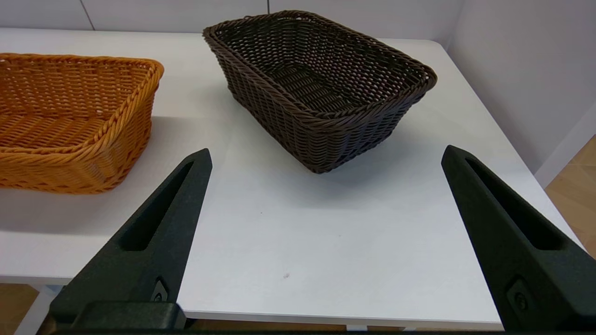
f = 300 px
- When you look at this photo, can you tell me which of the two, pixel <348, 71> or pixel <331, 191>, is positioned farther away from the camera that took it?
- Pixel <348, 71>.
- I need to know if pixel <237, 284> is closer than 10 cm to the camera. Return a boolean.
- False
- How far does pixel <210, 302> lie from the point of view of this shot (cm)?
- About 23.5 cm.
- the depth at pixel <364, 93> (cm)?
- About 44.0 cm.
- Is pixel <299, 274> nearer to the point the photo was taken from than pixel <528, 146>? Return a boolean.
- True
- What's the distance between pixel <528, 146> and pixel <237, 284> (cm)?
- About 43.6 cm.
